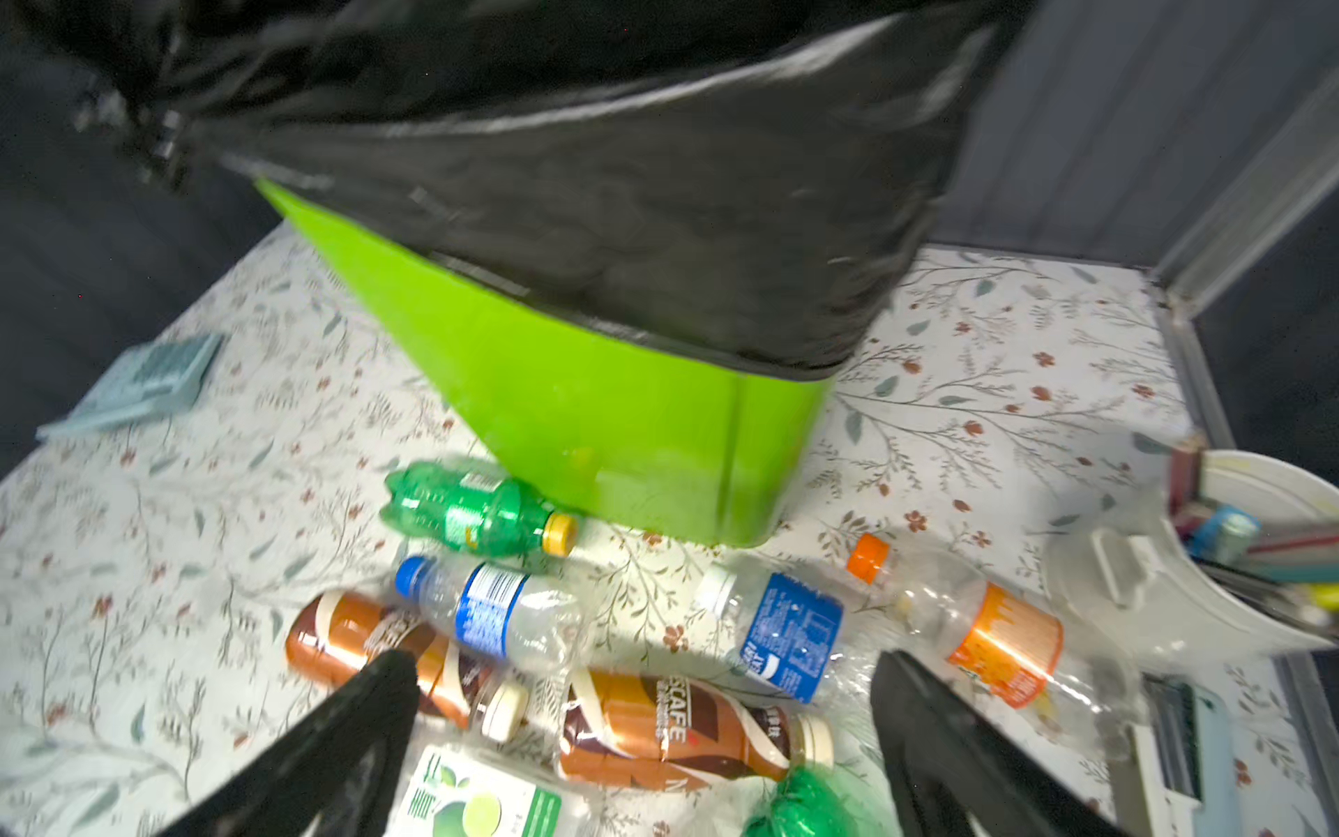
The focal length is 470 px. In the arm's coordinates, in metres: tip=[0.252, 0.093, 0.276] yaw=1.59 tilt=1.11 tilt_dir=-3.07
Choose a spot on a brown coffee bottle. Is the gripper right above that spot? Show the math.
Brown coffee bottle: at (674, 726)
Going straight down, the gripper lands at: (680, 741)
Error right in the image: about -0.004 m
Error up in the image: about 0.007 m
Image right, in the arm's axes = (cos(yaw), sin(yaw)) = (cos(1.59), sin(1.59)) = (-0.019, 1.000)
Image up, in the arm's axes = (-sin(yaw), cos(yaw)) = (-1.000, -0.019)
Move = error right * image right + error up * image up = -0.004 * (-0.019, 1.000) + 0.007 * (-1.000, -0.019) = (-0.007, -0.004) m
New position = tip + move = (0.252, 0.093) + (-0.007, -0.004) = (0.245, 0.089) m
Distance to move = sqrt((-0.007)^2 + (-0.004)^2) = 0.008 m
Lined up (within 0.02 m)? 0.008 < 0.02, so yes
